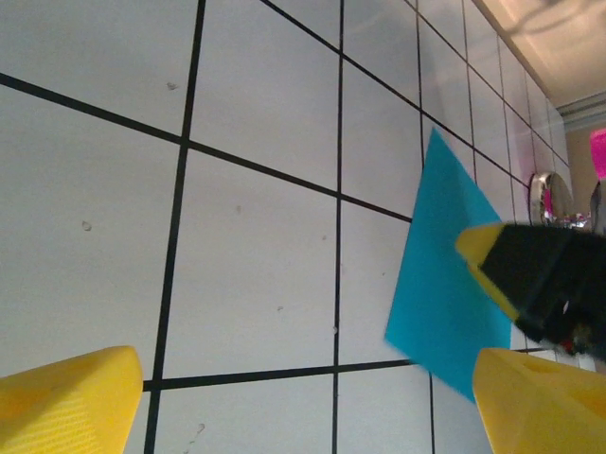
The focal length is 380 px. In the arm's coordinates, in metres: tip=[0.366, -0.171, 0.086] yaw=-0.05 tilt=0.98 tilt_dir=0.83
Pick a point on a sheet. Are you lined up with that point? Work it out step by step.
Sheet: pixel (440, 285)
Going straight down, the gripper lands at: (173, 348)
Error right in the picture: about 0.214 m
Error up in the picture: about 0.036 m
Picture right, in the arm's axes = (cos(yaw), sin(yaw)) = (cos(-0.05), sin(-0.05)) = (0.999, -0.050)
Picture up, in the arm's axes = (-sin(yaw), cos(yaw)) = (0.050, 0.999)
Move = error right * picture right + error up * picture up = 0.214 * (0.999, -0.050) + 0.036 * (0.050, 0.999) = (0.216, 0.025) m
New position = tip + move = (0.366, -0.171) + (0.216, 0.025) = (0.582, -0.146) m
Length of the move = sqrt(0.216^2 + 0.025^2) = 0.217 m
Lined up (within 0.02 m)? 0.217 >= 0.02, so no
